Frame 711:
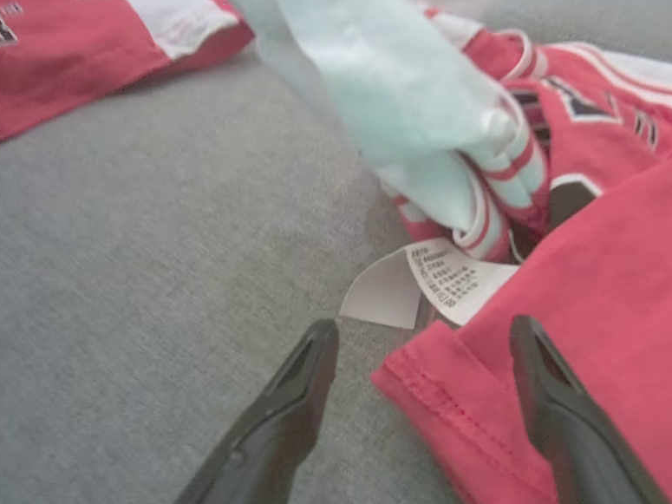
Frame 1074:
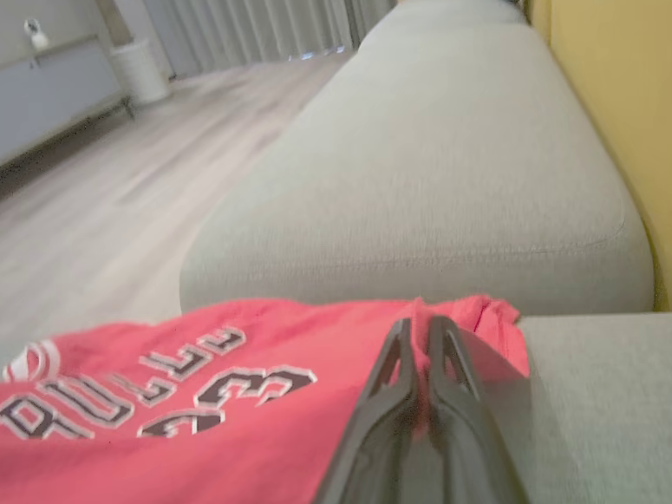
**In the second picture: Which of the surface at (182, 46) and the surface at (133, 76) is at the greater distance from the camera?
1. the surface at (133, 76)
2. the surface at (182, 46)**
2

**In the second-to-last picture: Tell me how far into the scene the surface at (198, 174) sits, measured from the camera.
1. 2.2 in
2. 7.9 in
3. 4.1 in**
2

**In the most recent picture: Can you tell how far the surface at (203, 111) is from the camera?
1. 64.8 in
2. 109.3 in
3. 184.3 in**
2

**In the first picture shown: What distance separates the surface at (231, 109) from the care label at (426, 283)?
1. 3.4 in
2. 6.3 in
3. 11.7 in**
2

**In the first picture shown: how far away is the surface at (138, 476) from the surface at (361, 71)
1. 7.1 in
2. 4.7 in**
2

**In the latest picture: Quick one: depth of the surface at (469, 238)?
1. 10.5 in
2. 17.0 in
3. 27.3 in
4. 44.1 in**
2

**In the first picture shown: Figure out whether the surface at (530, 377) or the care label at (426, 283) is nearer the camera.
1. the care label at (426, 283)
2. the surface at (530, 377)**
2

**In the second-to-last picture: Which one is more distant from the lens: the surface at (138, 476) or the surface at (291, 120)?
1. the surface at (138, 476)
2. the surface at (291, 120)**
2

